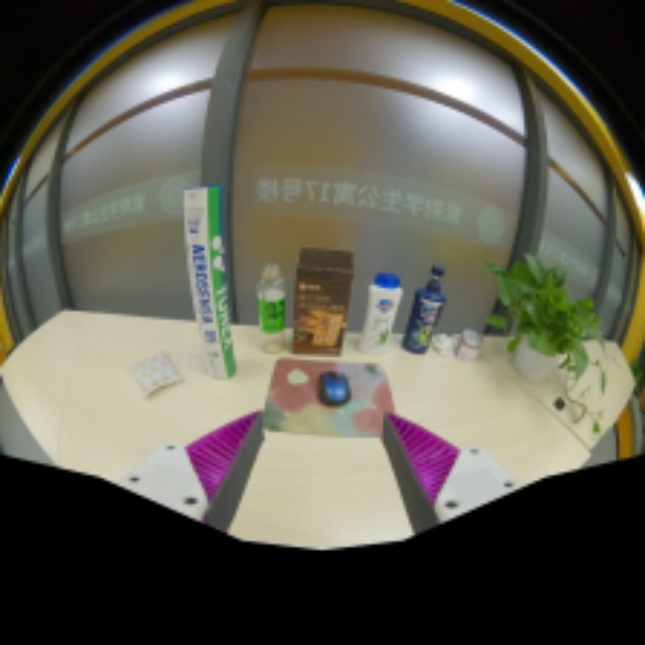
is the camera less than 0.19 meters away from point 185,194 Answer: No.
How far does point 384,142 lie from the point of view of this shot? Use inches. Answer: 20.9 inches.
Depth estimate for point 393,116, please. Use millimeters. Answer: 488 millimeters.
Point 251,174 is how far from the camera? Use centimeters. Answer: 57.5 centimeters.
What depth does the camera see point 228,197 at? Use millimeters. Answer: 594 millimeters.
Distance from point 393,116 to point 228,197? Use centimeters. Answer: 50.7 centimeters.
